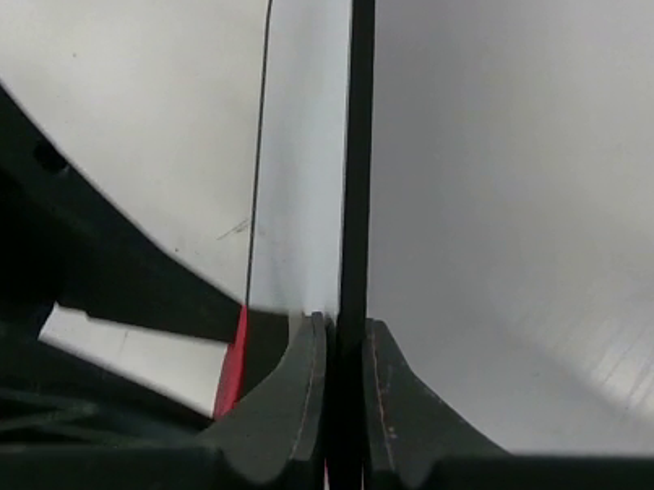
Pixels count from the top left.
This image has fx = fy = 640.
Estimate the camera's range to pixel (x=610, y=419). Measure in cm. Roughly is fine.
Approximately 23 centimetres.

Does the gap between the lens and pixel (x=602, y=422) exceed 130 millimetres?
Yes.

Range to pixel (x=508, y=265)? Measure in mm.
Somewhere near 271 millimetres.

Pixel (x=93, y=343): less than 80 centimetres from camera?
Yes.

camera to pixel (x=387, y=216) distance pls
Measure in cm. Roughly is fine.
It's roughly 31 centimetres from the lens.

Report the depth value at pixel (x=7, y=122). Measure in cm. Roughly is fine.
Close to 16 centimetres.

